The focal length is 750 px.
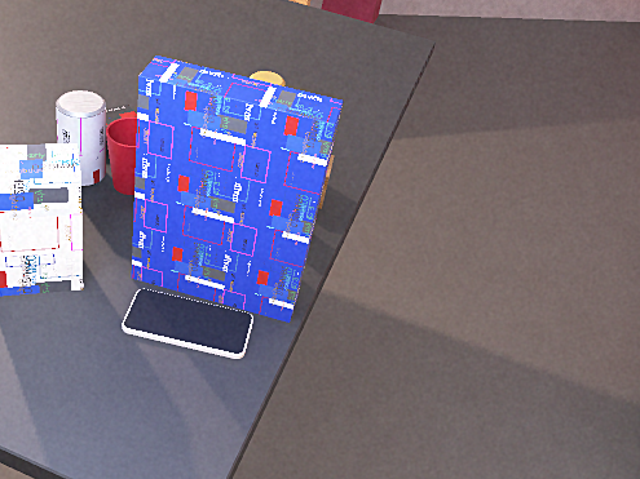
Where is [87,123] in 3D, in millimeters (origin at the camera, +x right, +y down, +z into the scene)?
(-307, -154, 969)

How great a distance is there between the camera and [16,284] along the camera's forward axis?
33.66 inches

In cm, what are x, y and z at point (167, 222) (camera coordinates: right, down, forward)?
(-17.5, -1.9, 85.5)

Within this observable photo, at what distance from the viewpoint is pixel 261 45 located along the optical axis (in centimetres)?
146.2

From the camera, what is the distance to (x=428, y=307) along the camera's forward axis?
2.28 meters

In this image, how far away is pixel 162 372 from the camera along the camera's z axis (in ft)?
2.71

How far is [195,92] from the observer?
741 mm

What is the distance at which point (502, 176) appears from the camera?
2898 millimetres

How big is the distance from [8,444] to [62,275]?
215 mm

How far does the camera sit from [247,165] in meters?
0.79

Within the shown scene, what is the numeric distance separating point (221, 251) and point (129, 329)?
0.14 metres

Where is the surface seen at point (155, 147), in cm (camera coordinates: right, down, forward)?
(-17.5, -9.8, 79.2)

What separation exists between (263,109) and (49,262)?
319 mm

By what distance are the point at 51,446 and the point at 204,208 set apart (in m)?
0.29

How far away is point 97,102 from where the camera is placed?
0.99 m

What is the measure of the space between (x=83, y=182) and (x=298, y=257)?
0.37 m

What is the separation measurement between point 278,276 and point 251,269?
0.03 m

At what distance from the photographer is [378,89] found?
140.6 centimetres
